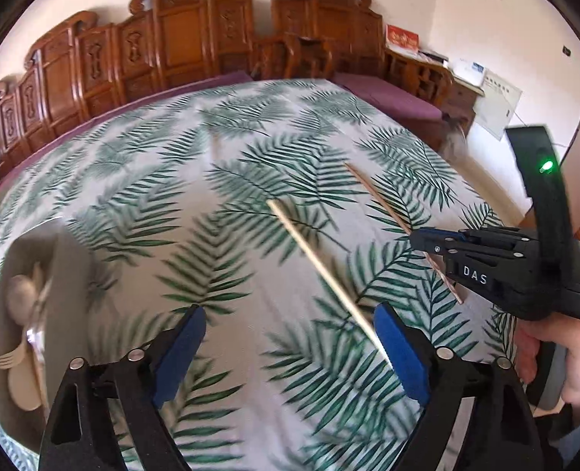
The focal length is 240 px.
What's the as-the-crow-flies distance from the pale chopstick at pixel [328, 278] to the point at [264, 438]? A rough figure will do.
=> 13 centimetres.
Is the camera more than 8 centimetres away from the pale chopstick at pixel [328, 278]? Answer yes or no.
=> Yes.
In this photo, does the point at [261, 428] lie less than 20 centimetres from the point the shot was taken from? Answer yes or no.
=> Yes.
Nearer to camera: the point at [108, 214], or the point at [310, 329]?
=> The point at [310, 329].
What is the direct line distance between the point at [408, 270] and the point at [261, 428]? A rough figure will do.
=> 17 centimetres.
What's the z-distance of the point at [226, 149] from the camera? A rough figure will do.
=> 29 centimetres.
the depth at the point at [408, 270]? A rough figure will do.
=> 19 centimetres.
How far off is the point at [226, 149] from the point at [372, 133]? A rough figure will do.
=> 24 centimetres.
